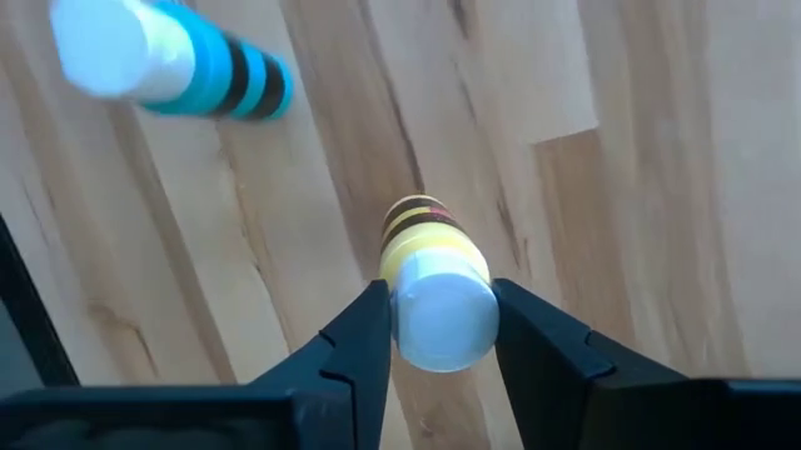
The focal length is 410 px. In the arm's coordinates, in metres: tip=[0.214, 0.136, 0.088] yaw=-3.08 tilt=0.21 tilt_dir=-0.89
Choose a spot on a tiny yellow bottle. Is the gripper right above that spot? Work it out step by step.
Tiny yellow bottle: pixel (431, 281)
Where the gripper would land: (447, 293)
Offset right in the image ≈ -0.003 m
Offset up in the image ≈ 0.008 m
Image right, in the arm's axes = (cos(yaw), sin(yaw)) = (cos(-3.08), sin(-3.08)) = (-0.998, -0.062)
Image up, in the arm's axes = (-sin(yaw), cos(yaw)) = (0.062, -0.998)
Move = offset right × image right + offset up × image up = -0.003 × (-0.998, -0.062) + 0.008 × (0.062, -0.998) = (0.003, -0.008) m
Target = tip + move = (0.214, 0.136) + (0.003, -0.008) = (0.217, 0.128) m
Length of the move = √(0.003² + (-0.008)²) = 0.009 m
Lined up (within 0.02 m)? 0.009 < 0.02, so yes
